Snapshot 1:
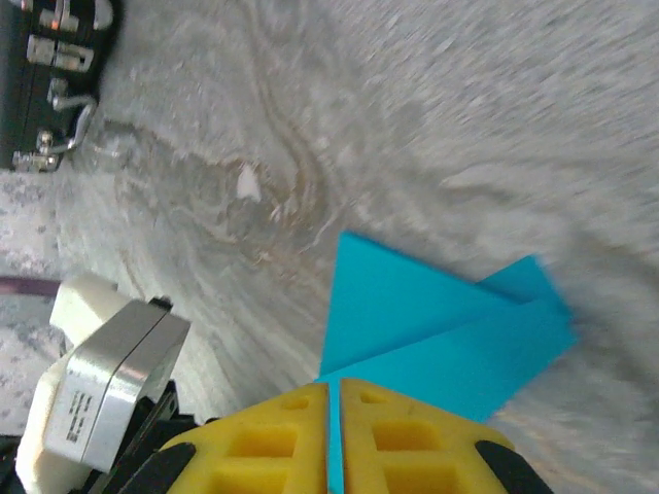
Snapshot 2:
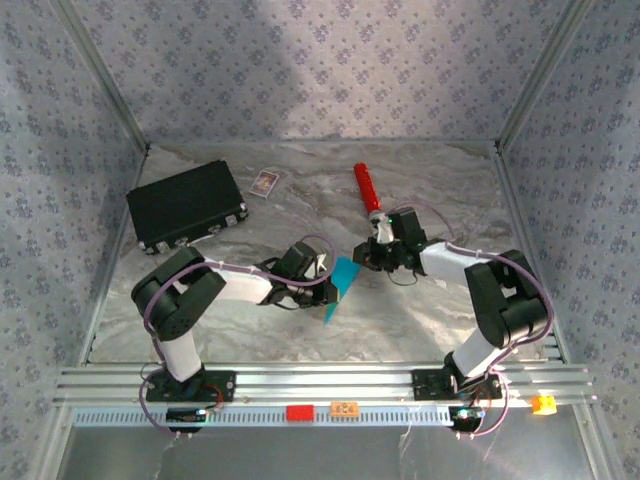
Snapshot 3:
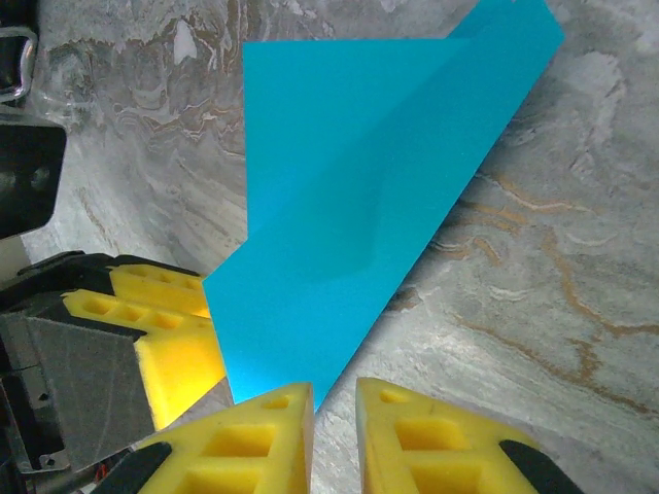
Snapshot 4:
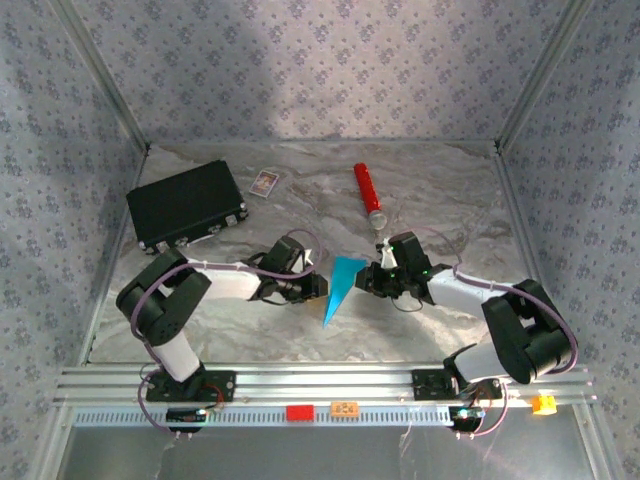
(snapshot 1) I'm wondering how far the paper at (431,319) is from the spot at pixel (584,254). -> Approximately 47 mm.
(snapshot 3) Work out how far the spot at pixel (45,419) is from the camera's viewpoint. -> Estimated at 144 mm.
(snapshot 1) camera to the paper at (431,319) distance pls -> 126 mm from the camera.
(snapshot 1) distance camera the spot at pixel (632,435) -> It's about 92 mm away.
